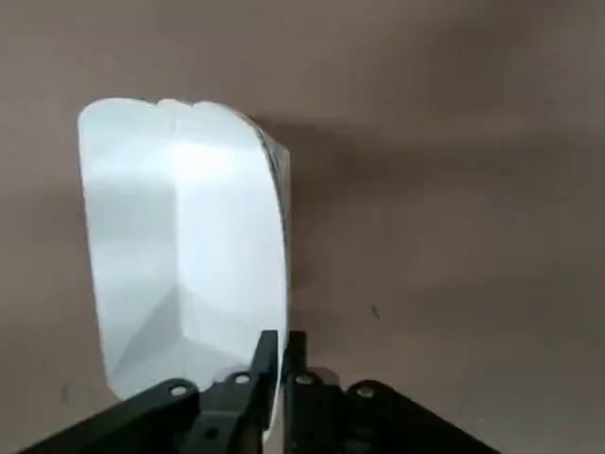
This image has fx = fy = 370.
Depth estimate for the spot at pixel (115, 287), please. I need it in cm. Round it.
18 centimeters
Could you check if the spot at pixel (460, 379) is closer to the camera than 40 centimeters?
yes
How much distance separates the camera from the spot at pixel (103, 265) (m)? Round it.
0.17 meters
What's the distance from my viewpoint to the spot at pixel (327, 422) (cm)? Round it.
8 centimeters
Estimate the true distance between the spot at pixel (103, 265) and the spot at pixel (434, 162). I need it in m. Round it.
0.17 meters
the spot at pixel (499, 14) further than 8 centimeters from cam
yes
